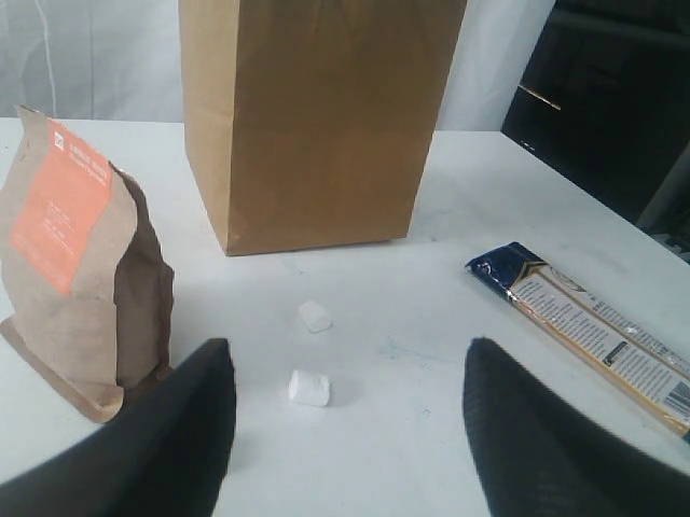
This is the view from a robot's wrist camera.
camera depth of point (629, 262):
27.9 in
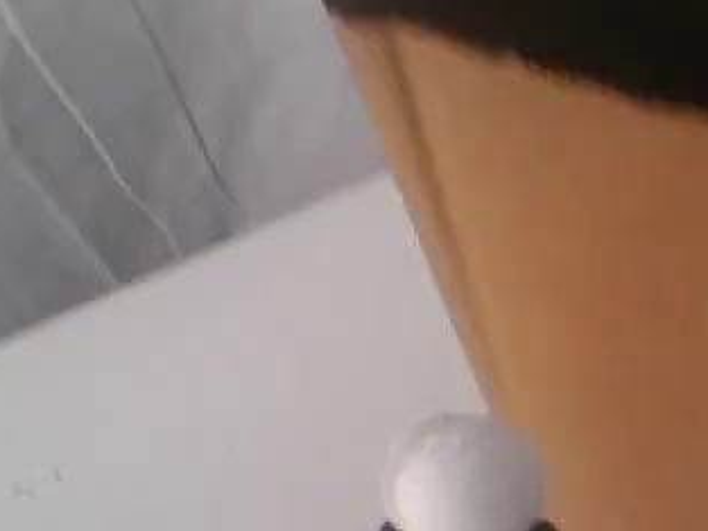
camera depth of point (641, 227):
7.2 in
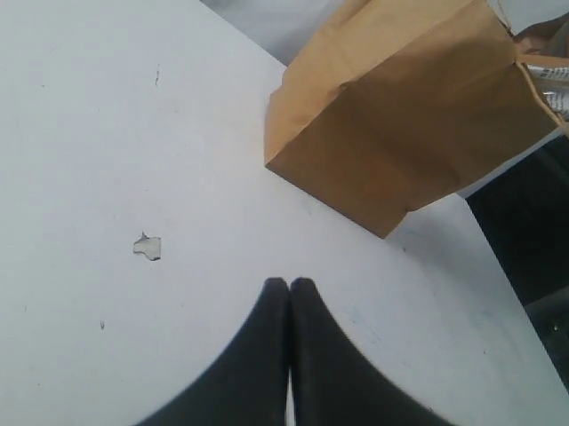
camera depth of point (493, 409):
20.3 in
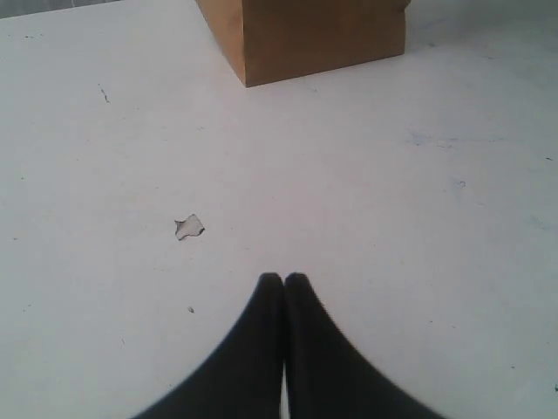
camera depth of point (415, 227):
12.5 in
